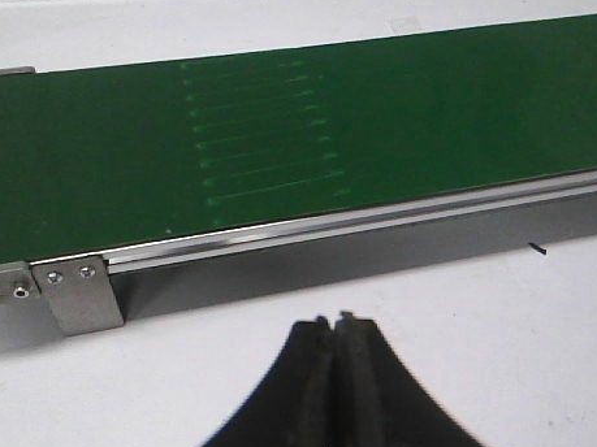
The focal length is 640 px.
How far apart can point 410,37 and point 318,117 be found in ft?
0.367

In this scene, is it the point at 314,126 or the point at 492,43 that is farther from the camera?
the point at 492,43

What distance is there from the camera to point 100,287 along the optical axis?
0.351m

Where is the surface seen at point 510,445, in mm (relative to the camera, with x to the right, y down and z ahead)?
(115, 121, 345)

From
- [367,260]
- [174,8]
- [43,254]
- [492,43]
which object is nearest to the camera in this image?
[43,254]

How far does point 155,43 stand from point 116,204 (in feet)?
0.823

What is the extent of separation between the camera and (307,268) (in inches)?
16.35

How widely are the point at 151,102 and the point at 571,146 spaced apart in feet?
0.868

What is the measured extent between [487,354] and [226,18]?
37.8 centimetres

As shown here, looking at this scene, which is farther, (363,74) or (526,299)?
(363,74)

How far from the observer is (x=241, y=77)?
0.424 m

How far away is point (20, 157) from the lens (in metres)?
0.373

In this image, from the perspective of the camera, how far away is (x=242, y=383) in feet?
1.194

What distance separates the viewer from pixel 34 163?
1.218 ft

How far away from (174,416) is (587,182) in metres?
0.278

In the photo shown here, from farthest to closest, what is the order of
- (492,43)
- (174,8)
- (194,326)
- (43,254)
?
(174,8), (492,43), (194,326), (43,254)

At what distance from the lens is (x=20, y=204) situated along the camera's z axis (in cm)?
35.2

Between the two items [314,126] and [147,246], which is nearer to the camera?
[147,246]

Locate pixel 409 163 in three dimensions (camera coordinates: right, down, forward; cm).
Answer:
(6.6, -3.6, 37.9)

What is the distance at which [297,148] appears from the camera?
38.4cm

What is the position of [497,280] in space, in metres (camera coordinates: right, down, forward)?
(0.130, 0.037, 0.412)

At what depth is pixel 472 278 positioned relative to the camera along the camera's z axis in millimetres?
413

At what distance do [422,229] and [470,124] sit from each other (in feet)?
0.263
